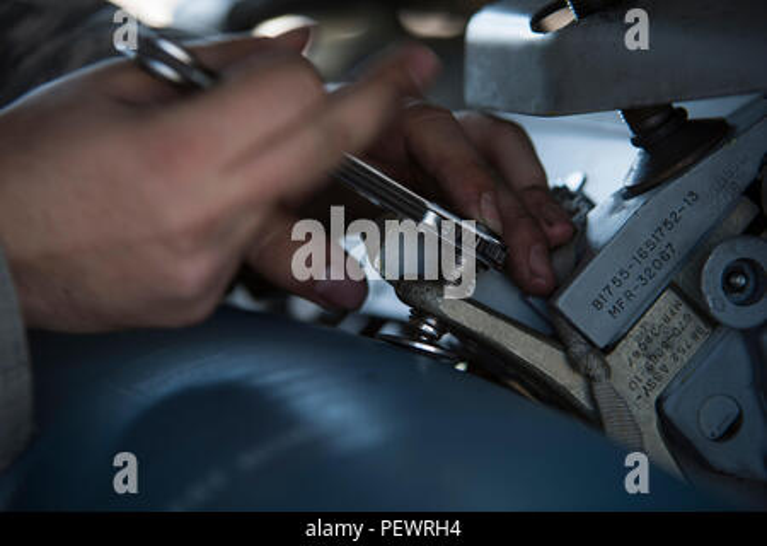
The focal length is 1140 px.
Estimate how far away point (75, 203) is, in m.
0.390
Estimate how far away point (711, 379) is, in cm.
46.7
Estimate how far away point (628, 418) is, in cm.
45.7
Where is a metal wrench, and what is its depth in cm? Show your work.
Location: (346, 173)
Edges: (125, 46), (503, 258)
Apparent size = √((503 − 125)² + (258 − 46)²) = 433 px
True size ≈ 16.5 cm
Distance from the camera = focal length × true size / apparent size = 1140 × 16.5 / 433 = 43.4 cm
